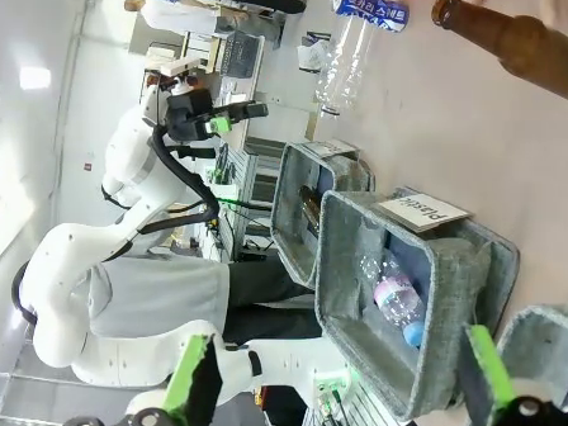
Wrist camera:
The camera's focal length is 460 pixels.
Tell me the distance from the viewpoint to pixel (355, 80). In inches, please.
It's roughly 34.7 in from the lens.
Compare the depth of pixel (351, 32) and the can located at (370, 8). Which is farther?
Pixel (351, 32) lies farther out.
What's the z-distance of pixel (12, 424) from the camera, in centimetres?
The depth is 298.4 cm.
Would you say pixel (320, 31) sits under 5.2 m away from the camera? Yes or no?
Yes.
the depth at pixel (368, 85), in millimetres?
The depth is 823 mm.
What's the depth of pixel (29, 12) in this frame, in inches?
Pixel (29, 12) sits about 133.7 in away.
